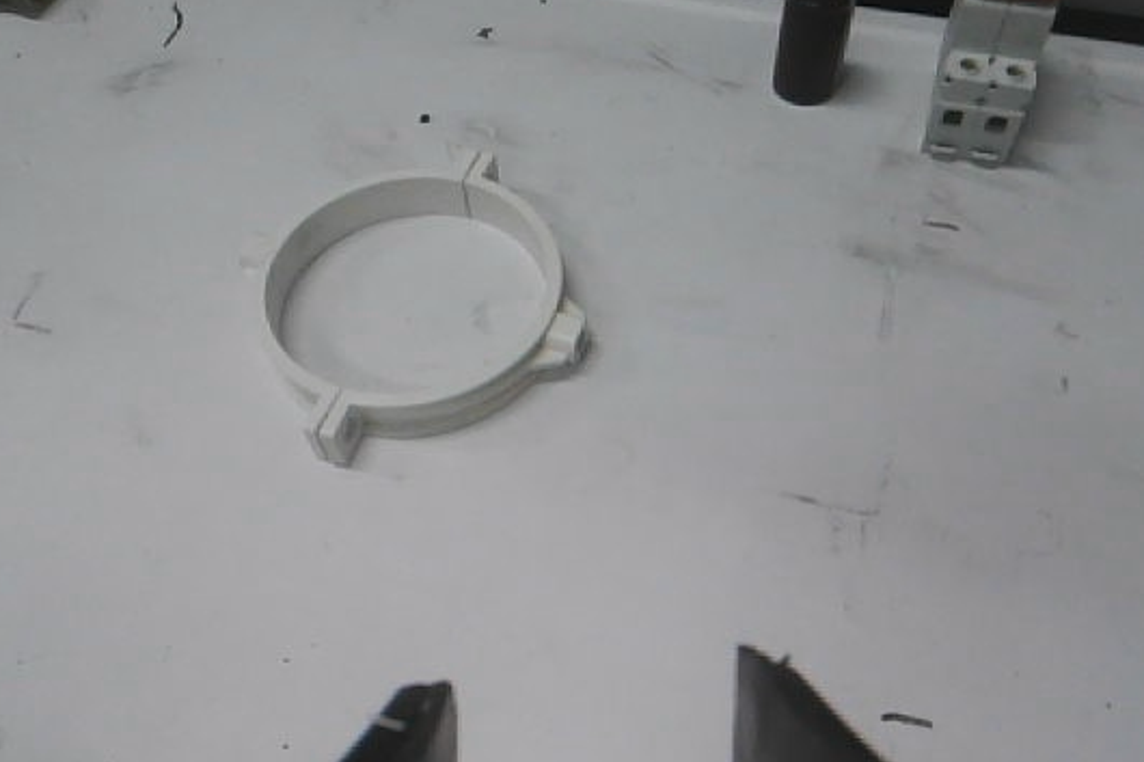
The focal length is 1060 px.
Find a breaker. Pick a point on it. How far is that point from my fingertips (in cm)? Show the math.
Where the fingertips would meet: at (608, 756), depth ≈ 11.7 cm
Breaker: at (1002, 16), depth ≈ 41.7 cm
Forward = object depth - fingertip depth = 41.7 - 11.7 = 30.0 cm
Right of the fingertips ≈ 16.1 cm
Down from the fingertips ≈ -20.6 cm
Distance = √(forward² + right² + down²) = √(30.0² + 16.1² + (-20.6)²) = 39.8 cm
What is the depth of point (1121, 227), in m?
0.438
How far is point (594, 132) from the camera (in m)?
0.482
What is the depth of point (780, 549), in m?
0.369
